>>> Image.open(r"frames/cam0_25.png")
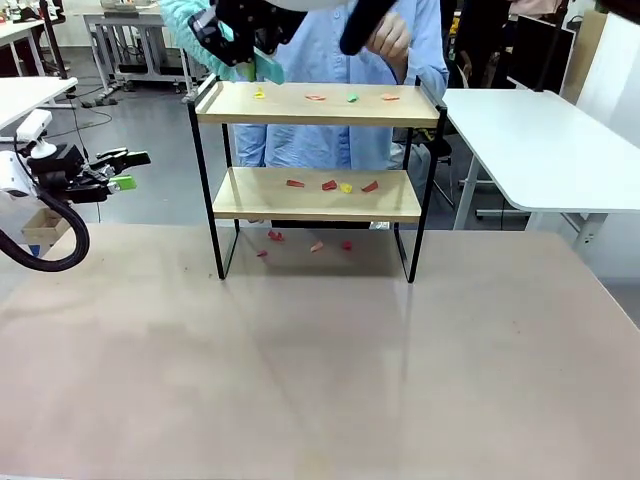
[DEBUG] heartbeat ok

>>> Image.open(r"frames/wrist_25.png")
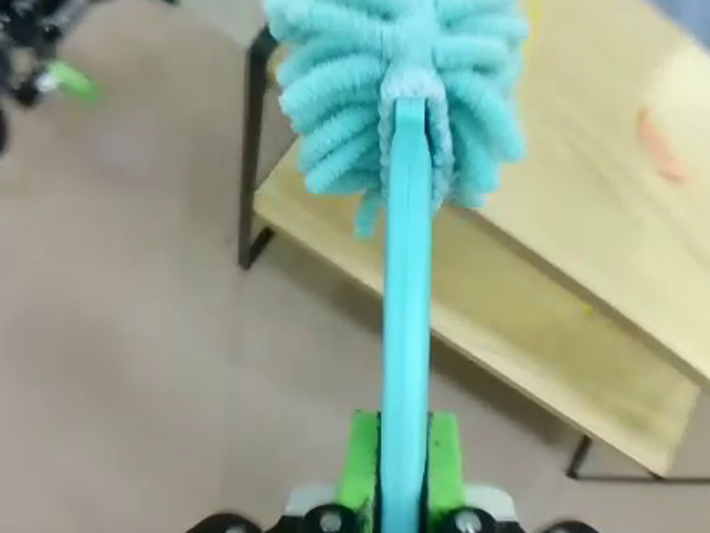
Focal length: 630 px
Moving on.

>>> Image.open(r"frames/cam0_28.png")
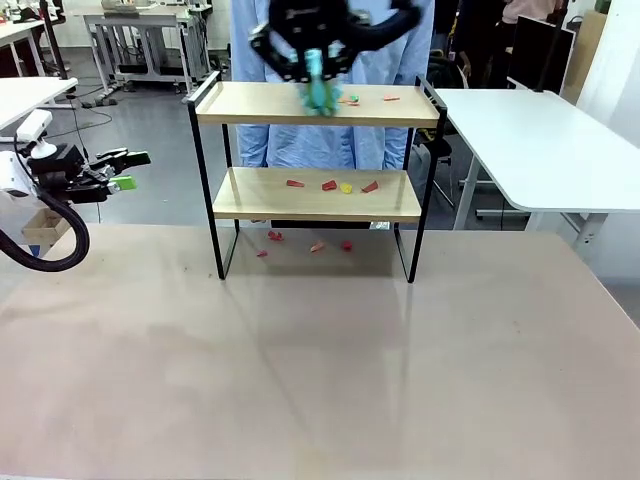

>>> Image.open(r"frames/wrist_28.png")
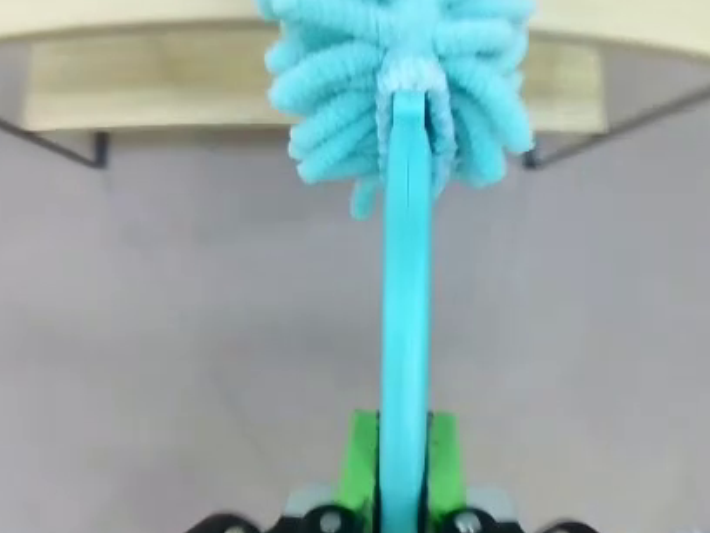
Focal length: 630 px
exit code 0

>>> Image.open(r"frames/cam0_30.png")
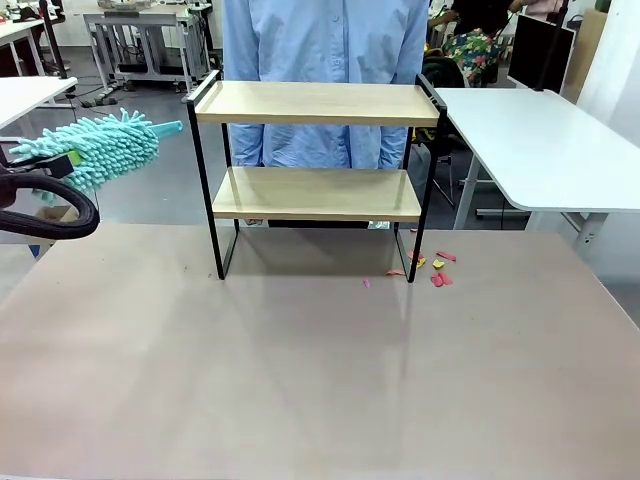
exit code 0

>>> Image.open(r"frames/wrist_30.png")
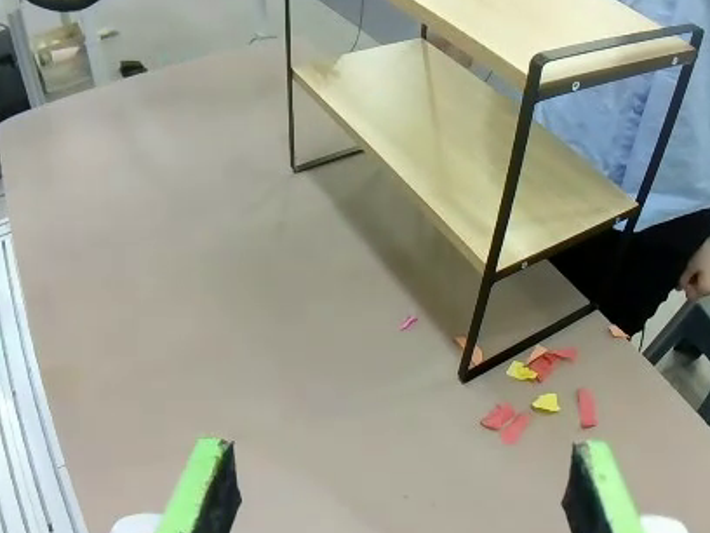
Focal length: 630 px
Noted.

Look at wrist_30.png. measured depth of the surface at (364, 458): 0.572 m
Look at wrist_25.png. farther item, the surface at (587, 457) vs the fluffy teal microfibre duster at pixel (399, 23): the surface at (587, 457)
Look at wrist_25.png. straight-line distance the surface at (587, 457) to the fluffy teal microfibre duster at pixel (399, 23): 0.600 m
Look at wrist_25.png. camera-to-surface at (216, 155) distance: 0.625 m
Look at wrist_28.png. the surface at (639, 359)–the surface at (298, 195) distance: 0.369 m
